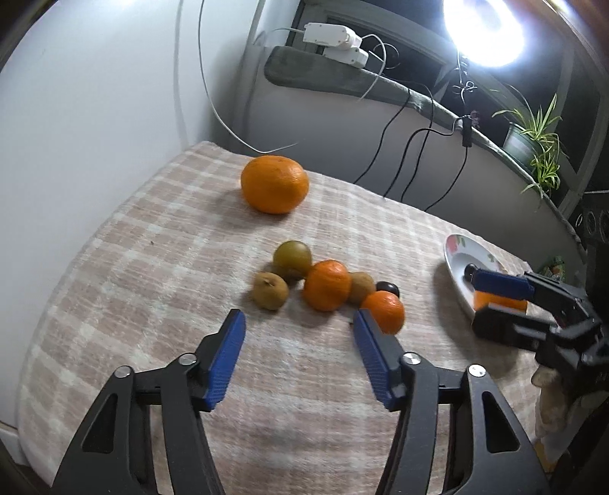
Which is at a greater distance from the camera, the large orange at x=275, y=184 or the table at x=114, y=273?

The large orange

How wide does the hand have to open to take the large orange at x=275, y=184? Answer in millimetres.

71 mm

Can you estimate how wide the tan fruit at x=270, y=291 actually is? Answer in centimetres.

2.7 cm

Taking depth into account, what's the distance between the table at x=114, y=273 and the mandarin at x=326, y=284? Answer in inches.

6.6 in

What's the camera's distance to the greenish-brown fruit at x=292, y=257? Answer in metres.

0.180 m

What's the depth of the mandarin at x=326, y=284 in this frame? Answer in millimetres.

165 mm

